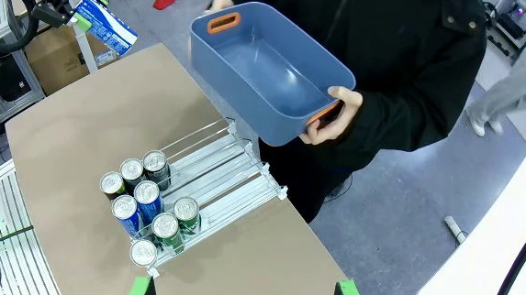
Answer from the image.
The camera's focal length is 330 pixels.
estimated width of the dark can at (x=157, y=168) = 52 mm
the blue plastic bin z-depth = 646 mm
